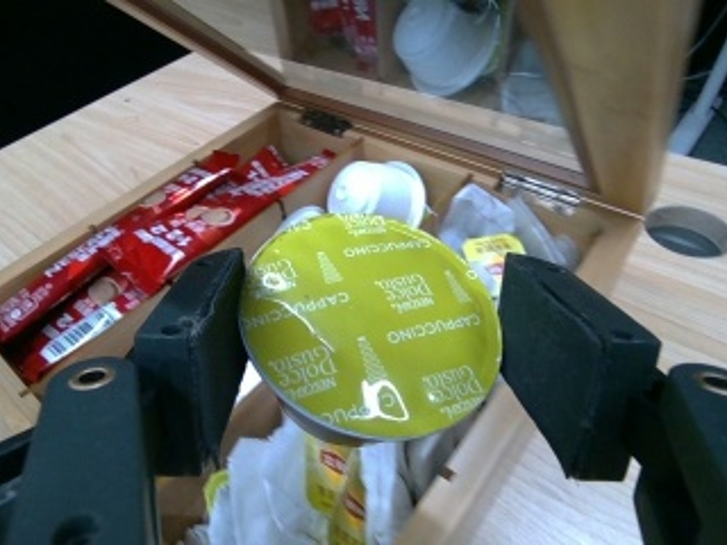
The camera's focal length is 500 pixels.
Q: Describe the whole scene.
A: A gripper with two dark jaws holds a coffee capsule with a green foil top above an open wooden box. The box is divided into compartments holding red Nescafe sachets, white capsules and bags with yellow labels. Its lid has a clear panel and is propped open, and the box sits on a light wooden surface.
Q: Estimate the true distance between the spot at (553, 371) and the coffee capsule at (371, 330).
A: 1.2 in
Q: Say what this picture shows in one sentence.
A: A gripper is holding a green-topped cappuccino capsule over an open wooden box of drink supplies.
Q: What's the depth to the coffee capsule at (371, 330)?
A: 3.3 in
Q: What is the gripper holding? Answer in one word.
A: Capsule
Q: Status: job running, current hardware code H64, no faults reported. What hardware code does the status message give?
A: The hardware code is H64.
